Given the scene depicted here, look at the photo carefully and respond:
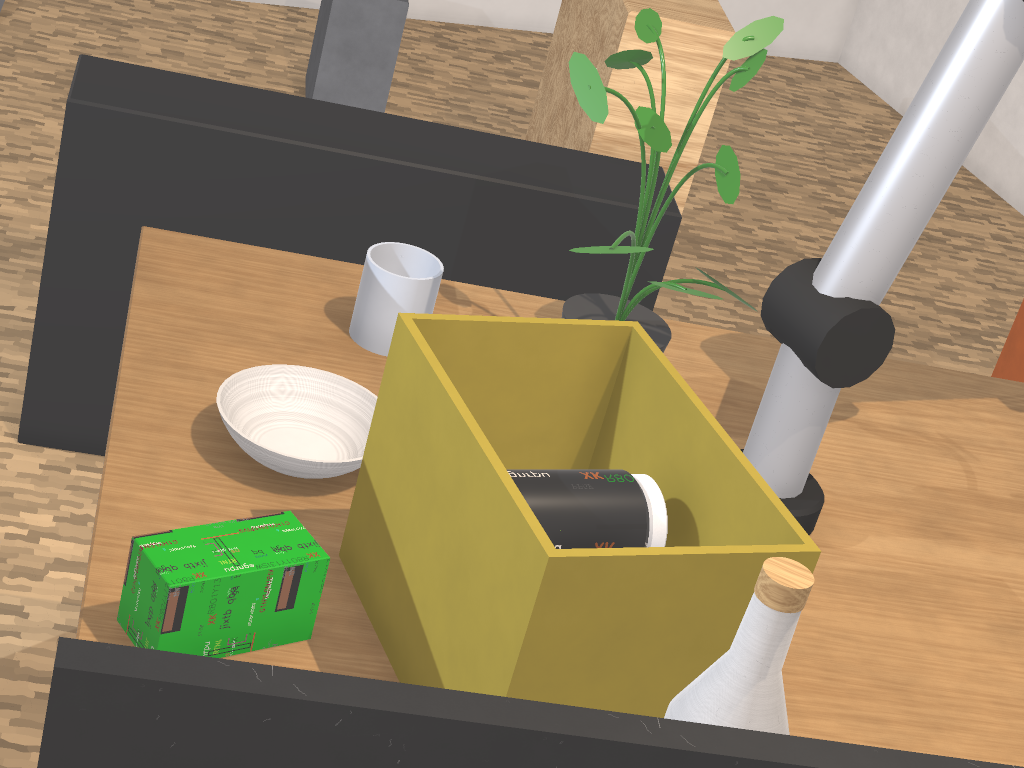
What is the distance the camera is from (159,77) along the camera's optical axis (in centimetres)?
279.5

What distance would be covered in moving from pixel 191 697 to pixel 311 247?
2.02 m

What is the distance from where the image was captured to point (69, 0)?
4530mm

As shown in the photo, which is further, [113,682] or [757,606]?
[757,606]

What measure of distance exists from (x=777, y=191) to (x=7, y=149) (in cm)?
178.6

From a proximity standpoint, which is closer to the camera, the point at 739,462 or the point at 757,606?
the point at 757,606

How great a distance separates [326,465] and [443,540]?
25.0 cm

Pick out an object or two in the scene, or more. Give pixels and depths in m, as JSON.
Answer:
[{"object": "mug", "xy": [393, 292], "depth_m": 1.804}, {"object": "bowl", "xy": [298, 419], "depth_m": 1.686}]

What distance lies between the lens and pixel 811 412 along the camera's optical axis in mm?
1673

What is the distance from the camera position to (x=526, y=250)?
9.296ft

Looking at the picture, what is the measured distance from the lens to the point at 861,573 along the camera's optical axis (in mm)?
1707

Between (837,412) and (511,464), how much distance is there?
536mm

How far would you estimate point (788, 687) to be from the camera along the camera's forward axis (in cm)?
153.2

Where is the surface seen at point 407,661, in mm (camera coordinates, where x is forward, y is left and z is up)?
(1406, 75, -199)

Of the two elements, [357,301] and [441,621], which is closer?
[441,621]

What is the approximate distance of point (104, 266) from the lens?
109.60 inches

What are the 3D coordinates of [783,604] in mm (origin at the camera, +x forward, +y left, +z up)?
(1092, -151, -123)

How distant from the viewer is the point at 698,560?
1252mm
